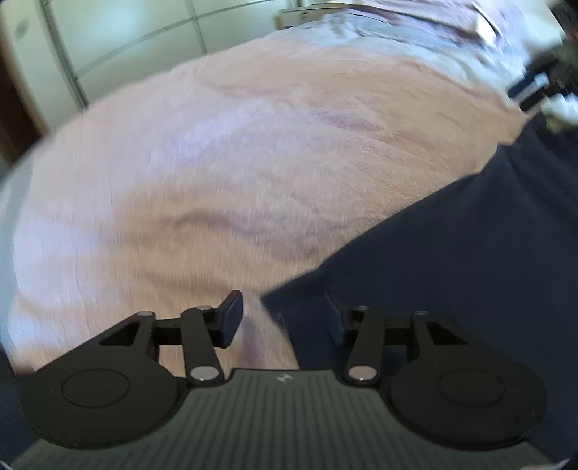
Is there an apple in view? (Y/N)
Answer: N
